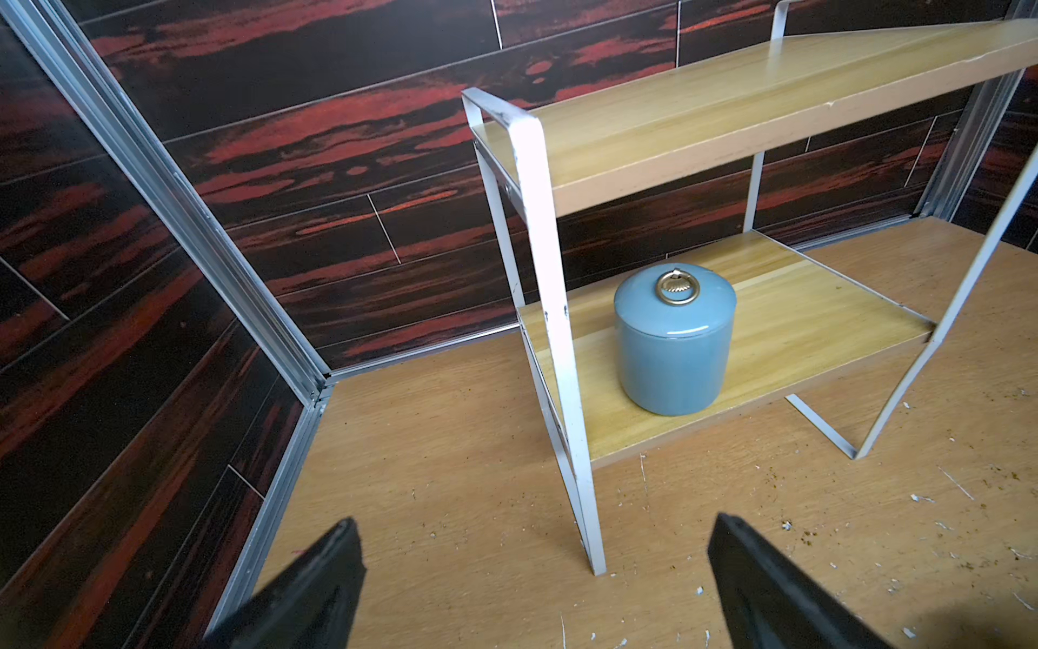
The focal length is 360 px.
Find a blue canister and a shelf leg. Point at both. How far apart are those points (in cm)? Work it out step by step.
Blue canister: pixel (676, 300), depth: about 21.2 cm
Shelf leg: pixel (819, 424), depth: about 40.0 cm
Difference in the image plane: about 25.9 cm
Depth difference = 40.0 - 21.2 = 18.8 cm
Distance = sqrt(difference in the image plane^2 + depth difference^2) = sqrt(25.9^2 + 18.8^2) = 32.0 cm
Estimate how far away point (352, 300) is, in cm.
59.9
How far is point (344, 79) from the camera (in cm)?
42.9
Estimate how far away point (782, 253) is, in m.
0.372
